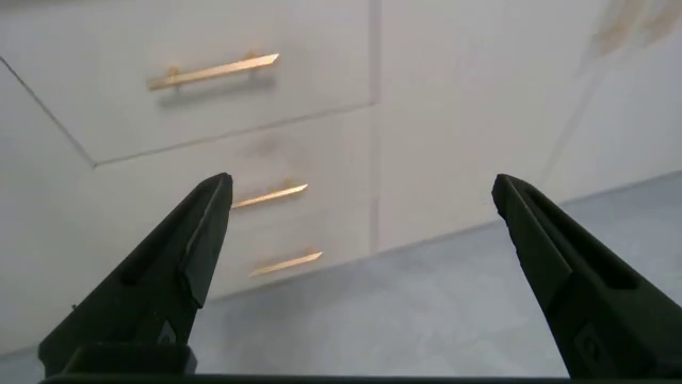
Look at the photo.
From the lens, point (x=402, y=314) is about 85.3 centimetres away.
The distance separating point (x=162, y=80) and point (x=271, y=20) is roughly 13.0 centimetres.
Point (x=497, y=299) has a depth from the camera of 86.2 centimetres.
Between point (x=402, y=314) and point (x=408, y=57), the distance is 63.5 centimetres.
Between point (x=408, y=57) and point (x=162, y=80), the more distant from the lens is point (x=408, y=57).
